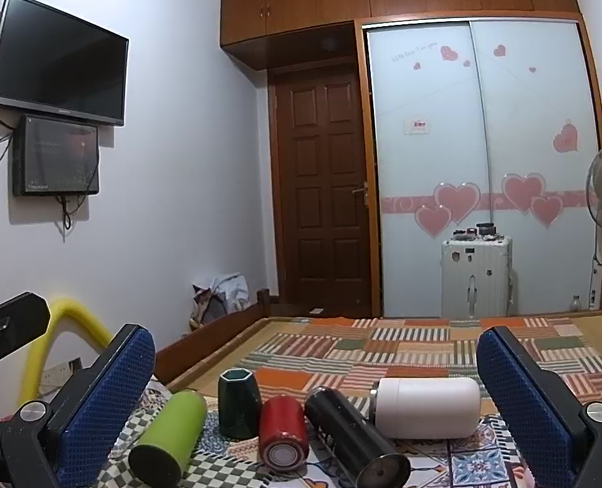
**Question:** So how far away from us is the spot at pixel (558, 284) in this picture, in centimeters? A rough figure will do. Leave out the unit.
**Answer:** 199

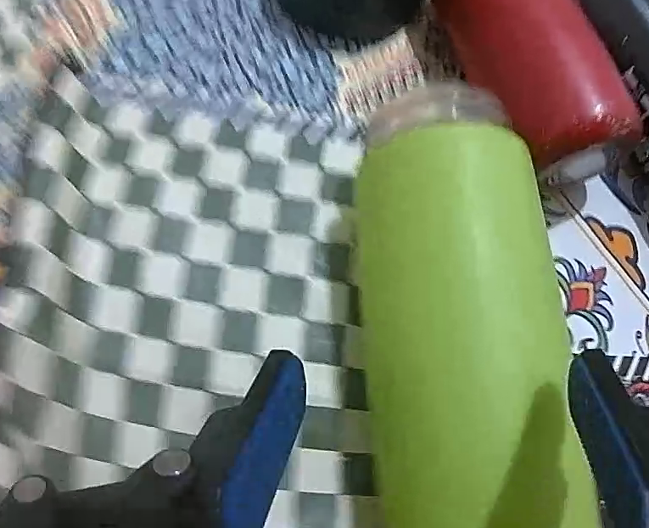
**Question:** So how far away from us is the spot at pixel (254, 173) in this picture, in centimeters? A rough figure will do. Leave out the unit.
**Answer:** 20

